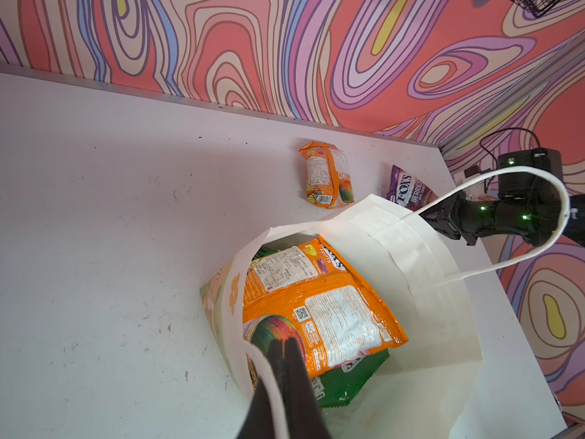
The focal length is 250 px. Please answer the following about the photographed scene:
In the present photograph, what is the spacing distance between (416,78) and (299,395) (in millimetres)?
733

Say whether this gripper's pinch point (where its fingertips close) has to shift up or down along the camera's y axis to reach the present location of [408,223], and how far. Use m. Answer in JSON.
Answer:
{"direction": "up", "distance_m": 0.046}

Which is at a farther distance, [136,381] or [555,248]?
[555,248]

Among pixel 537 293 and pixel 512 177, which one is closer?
pixel 512 177

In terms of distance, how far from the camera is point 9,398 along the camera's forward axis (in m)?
0.260

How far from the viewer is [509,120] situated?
72.5 centimetres

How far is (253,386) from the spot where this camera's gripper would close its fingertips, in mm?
65

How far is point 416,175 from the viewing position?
72.6 cm

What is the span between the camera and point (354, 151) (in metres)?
0.662

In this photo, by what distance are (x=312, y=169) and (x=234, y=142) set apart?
0.173m

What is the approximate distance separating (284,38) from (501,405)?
2.671 feet

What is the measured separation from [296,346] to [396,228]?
8.49 inches

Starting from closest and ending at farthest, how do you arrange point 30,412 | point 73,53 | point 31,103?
point 30,412
point 31,103
point 73,53

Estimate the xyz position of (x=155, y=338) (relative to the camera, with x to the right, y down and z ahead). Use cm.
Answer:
(-19.1, 15.4, 33.4)

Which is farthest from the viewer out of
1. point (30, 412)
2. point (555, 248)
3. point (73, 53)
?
point (555, 248)

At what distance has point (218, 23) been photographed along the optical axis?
42.9 cm

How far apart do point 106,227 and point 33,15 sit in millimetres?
338

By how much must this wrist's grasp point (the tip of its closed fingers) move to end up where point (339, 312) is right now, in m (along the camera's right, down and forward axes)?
(0.048, 0.028, 0.130)

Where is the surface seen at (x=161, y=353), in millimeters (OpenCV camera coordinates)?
(-181, 172, 330)

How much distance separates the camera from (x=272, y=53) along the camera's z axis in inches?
19.50

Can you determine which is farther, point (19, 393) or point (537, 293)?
point (537, 293)

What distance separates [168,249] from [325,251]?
0.263m

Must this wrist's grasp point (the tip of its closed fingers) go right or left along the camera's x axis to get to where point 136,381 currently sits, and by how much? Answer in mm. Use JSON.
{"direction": "left", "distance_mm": 195}

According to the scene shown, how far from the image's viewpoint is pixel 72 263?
32.6 cm

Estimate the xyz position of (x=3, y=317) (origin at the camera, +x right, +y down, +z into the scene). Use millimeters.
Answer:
(-350, 111, 280)

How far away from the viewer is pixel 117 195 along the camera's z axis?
1.258 ft

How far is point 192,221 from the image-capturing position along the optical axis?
416mm
